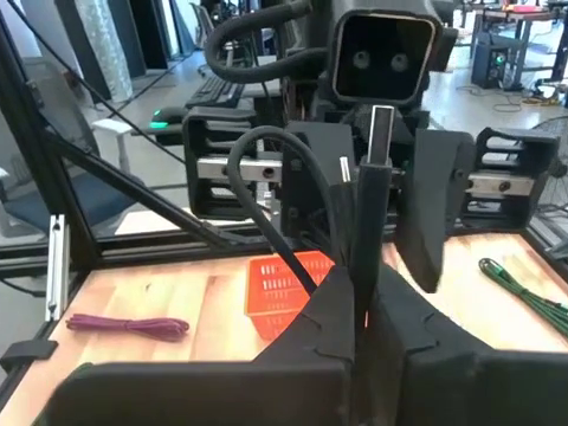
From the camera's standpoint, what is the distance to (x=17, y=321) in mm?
587

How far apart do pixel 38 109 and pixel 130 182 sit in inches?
5.56

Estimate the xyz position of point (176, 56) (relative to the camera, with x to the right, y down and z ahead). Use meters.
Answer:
(-1.481, -2.197, 5.518)

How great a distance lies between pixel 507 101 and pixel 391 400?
4804mm

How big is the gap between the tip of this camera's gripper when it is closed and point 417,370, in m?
0.051

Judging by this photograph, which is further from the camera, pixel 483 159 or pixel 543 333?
pixel 543 333

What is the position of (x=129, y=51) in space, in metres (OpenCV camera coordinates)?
(-1.958, -2.068, 5.085)

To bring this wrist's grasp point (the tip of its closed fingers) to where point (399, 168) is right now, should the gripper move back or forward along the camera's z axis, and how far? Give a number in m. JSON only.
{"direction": "forward", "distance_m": 0.076}

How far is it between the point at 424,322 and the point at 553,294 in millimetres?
562

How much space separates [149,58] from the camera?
17.474ft

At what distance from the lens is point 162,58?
17.426 feet

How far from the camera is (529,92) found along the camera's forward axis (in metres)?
4.170

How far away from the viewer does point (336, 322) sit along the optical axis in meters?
0.070

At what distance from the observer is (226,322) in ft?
1.706

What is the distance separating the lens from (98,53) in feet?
14.704

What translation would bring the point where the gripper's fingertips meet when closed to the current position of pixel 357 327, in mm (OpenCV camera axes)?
(-3, 8, -18)

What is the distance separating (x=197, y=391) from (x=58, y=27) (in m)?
5.148

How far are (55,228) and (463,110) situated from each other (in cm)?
406.2

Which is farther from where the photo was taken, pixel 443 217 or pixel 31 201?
pixel 31 201

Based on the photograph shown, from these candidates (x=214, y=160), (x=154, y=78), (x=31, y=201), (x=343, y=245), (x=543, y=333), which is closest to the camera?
(x=343, y=245)

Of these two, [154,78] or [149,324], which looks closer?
[149,324]

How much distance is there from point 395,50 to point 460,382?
16.4 cm

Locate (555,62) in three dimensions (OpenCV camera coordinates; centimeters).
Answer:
(305.4, -169.8, 402.6)

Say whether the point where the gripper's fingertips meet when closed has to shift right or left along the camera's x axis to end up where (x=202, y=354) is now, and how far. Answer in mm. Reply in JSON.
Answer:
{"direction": "left", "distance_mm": 118}

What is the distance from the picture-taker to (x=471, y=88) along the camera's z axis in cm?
455.1

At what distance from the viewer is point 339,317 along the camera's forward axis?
2.82 inches

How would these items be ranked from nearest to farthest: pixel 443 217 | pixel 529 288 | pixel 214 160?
pixel 443 217, pixel 214 160, pixel 529 288
